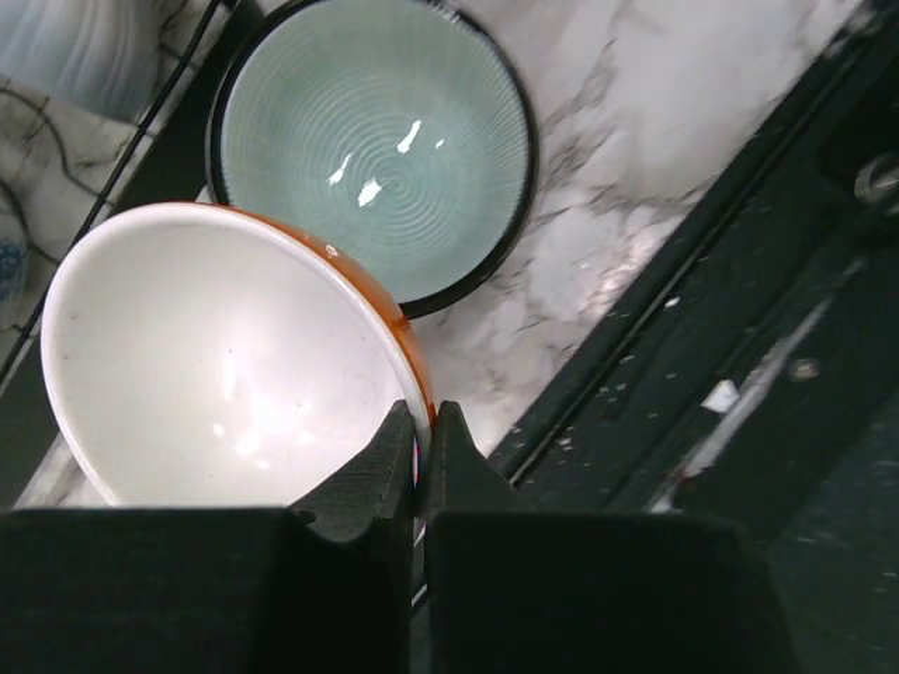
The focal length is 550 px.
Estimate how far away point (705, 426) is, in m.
0.279
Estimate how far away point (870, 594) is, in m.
0.286
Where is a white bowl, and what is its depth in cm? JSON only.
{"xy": [226, 361], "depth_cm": 17.3}
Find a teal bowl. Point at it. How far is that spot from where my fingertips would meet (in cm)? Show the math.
Where the fingertips would meet: at (429, 413), depth: about 14.9 cm
Teal bowl: at (372, 127), depth: about 22.1 cm
Ahead = object depth - fingertip depth = 22.1 - 14.9 = 7.2 cm
Right of the fingertips: about -2.6 cm
Down from the fingertips: about -10.6 cm
Straight-line distance = sqrt(ahead^2 + right^2 + down^2) = sqrt(7.2^2 + (-2.6)^2 + (-10.6)^2) = 13.1 cm
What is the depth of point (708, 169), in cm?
26.9
